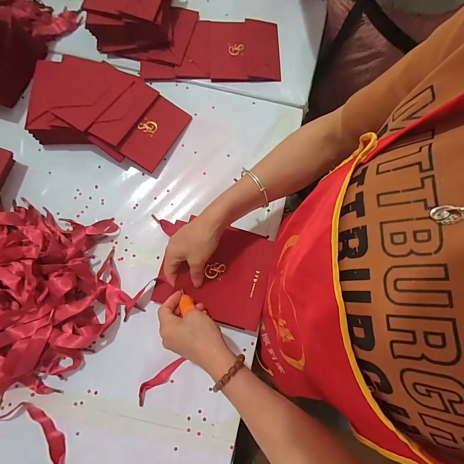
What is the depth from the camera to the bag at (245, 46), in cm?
53.5
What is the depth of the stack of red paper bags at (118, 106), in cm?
46.7
